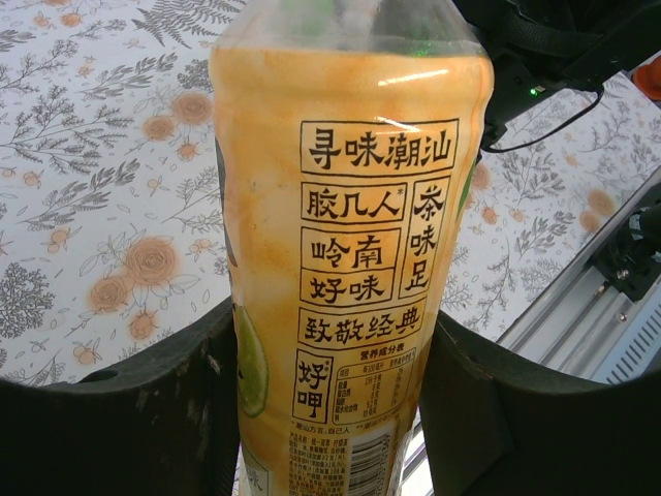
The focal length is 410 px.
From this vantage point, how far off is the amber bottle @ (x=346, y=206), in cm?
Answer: It's 7.1cm away.
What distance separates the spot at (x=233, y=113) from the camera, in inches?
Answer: It's 2.9in away.
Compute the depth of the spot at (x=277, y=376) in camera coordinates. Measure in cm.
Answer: 9.2cm, roughly.
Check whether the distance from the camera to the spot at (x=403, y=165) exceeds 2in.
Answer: Yep.
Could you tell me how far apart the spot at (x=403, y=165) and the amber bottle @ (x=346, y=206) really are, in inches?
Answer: Roughly 0.5in.
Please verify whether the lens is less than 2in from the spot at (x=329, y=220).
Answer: Nope.
